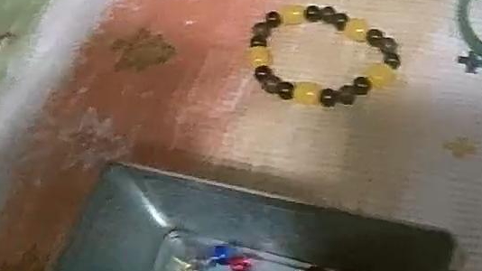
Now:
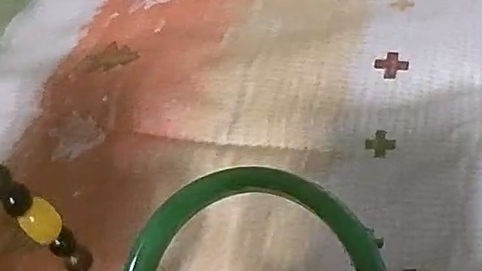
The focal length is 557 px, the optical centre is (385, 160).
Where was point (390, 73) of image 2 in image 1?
out of view
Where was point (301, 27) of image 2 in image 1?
out of view
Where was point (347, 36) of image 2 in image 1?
out of view
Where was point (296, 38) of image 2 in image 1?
out of view
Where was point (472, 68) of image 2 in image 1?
out of view
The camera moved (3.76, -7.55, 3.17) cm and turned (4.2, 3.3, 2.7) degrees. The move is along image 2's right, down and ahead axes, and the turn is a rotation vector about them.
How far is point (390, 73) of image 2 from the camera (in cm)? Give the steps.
In image 1: out of view, so can't triangulate
Depth by eye ≈ 32.9 cm
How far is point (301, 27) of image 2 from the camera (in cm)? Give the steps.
In image 1: out of view, so can't triangulate
Depth by eye ≈ 35.4 cm
